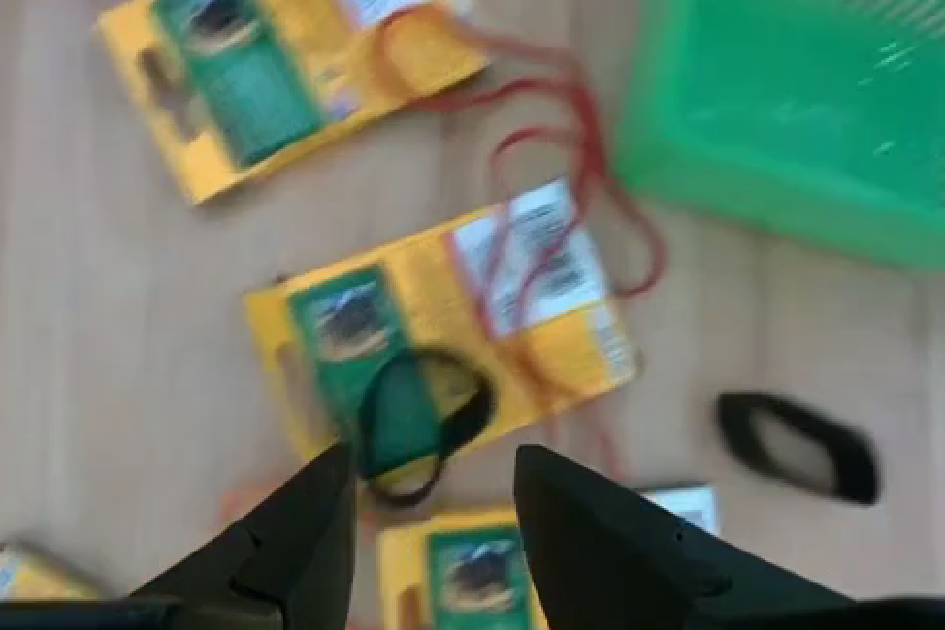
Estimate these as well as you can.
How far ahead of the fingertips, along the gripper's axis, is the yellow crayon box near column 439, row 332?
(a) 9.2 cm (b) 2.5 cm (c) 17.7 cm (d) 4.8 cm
a
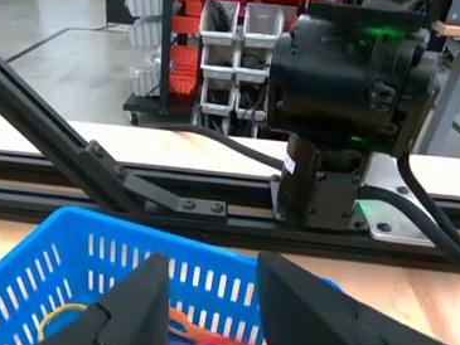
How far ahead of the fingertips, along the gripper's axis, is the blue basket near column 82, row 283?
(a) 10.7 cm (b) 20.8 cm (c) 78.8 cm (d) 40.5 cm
a
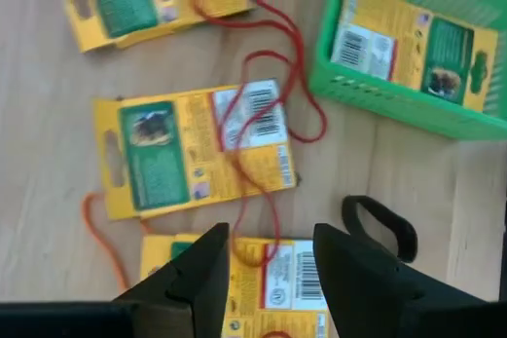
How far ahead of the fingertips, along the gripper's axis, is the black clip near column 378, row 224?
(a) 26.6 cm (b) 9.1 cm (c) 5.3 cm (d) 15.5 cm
b
